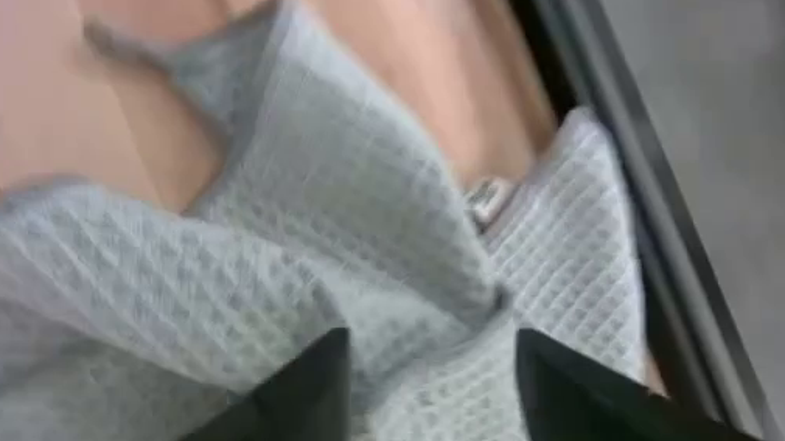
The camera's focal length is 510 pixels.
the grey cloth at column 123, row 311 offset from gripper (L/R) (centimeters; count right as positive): -7.4
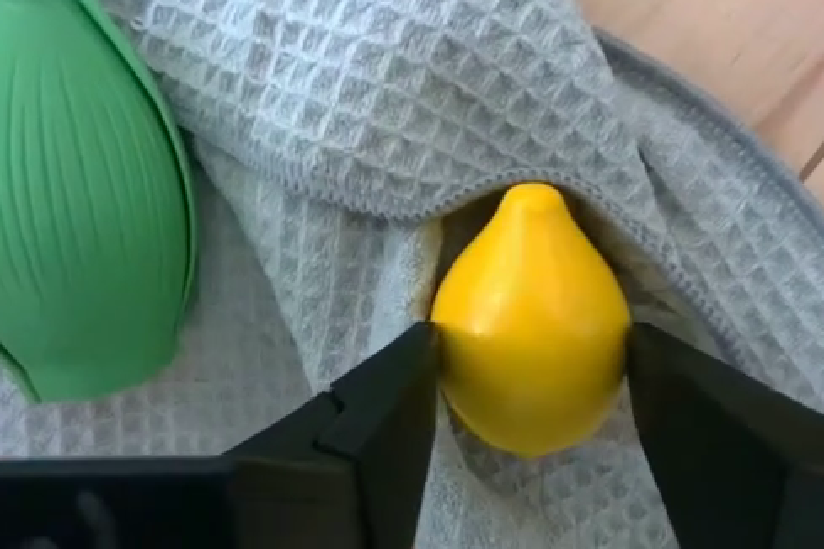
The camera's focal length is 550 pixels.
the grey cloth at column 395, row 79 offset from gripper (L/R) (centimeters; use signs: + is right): -2.7
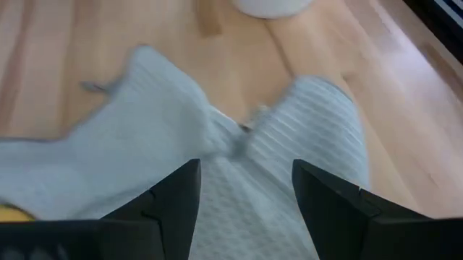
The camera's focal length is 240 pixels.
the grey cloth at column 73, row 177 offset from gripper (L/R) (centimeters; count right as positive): -12.6
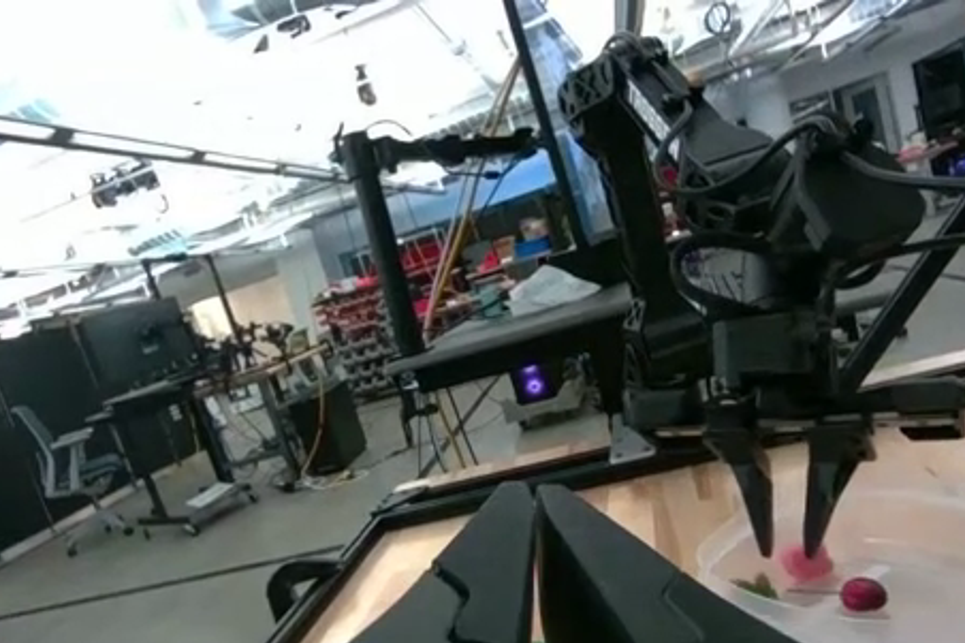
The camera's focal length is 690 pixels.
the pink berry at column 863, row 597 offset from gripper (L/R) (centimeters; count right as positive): 23.3
